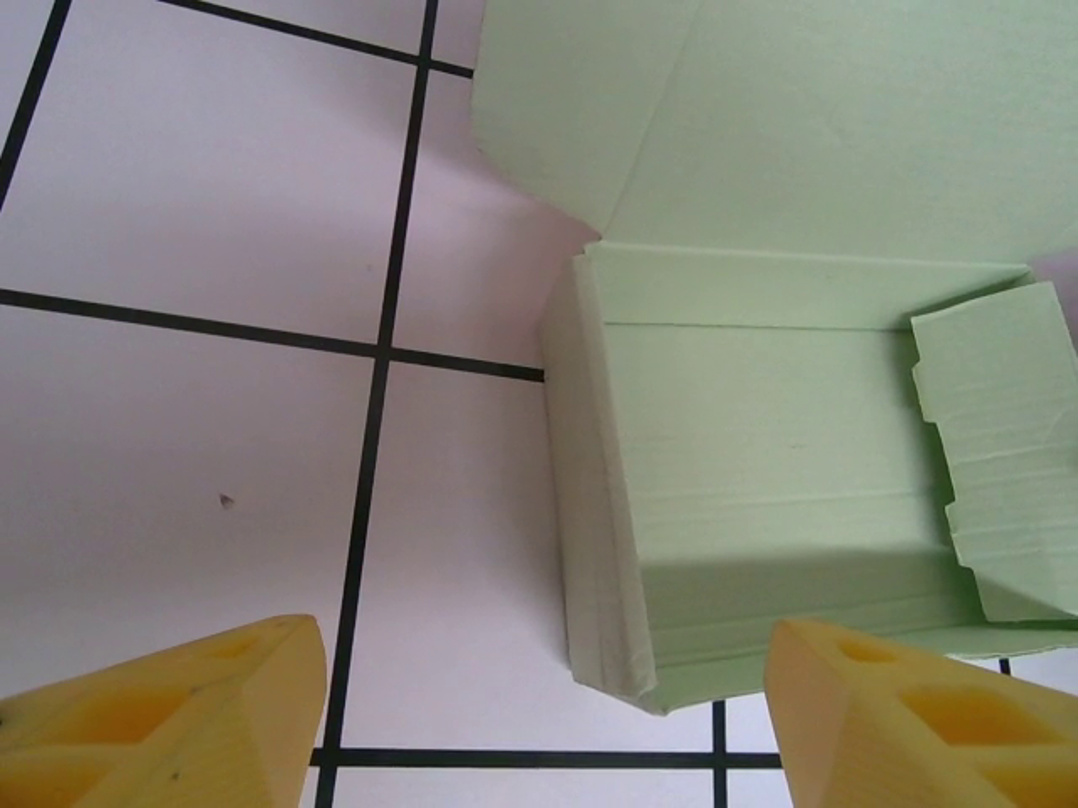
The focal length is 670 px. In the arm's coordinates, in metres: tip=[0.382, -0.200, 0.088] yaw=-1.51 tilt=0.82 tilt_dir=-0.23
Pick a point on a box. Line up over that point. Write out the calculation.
Box: pixel (775, 489)
Spot straight below the gripper: (450, 638)
Gap right in the image ≈ 0.098 m
Gap up in the image ≈ 0.043 m
Image right, in the arm's axes = (cos(yaw), sin(yaw)) = (cos(-1.51), sin(-1.51)) = (0.061, -0.998)
Image up, in the arm's axes = (-sin(yaw), cos(yaw)) = (0.998, 0.061)
Move = gap right × image right + gap up × image up = 0.098 × (0.061, -0.998) + 0.043 × (0.998, 0.061) = (0.049, -0.095) m
Target = tip + move = (0.382, -0.200) + (0.049, -0.095) = (0.431, -0.295) m
Length of the move = √(0.049² + (-0.095)²) = 0.107 m
Lined up before moving (within 0.02 m)? 0.107 ≥ 0.02, so no
